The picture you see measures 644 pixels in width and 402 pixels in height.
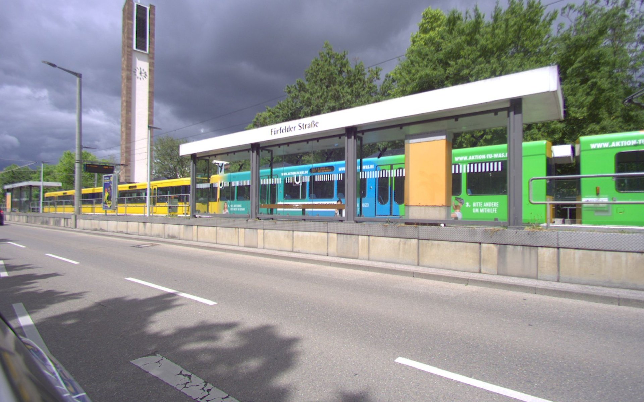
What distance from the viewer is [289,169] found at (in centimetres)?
1701

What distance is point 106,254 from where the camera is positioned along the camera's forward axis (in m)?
10.3

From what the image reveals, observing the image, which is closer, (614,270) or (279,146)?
(614,270)

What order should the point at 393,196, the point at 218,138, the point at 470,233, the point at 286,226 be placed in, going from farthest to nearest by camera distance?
the point at 393,196
the point at 218,138
the point at 286,226
the point at 470,233

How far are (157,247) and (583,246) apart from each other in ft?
38.2

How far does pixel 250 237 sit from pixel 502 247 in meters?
6.87

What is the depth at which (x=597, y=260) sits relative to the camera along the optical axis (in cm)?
520

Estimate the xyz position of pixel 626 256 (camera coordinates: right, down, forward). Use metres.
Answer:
(4.62, 0.83, 5.01)

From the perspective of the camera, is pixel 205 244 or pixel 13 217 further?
pixel 13 217

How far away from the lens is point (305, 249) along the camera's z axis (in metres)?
8.92

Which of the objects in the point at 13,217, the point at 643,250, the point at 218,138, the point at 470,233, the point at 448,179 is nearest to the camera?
the point at 643,250

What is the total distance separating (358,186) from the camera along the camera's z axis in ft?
26.6

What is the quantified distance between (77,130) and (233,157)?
1402cm

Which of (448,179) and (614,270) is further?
(448,179)

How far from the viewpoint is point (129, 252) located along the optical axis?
1044 cm

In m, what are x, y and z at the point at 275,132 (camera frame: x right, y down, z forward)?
(-1.21, -1.89, 9.67)

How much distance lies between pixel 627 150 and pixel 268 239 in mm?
10304

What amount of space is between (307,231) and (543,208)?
24.0ft

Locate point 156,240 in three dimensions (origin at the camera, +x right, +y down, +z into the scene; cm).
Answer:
(-621, 153, 1295)

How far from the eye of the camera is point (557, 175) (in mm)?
5675

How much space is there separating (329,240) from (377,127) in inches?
116

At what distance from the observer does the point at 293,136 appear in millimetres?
9476

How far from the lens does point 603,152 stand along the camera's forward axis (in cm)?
946
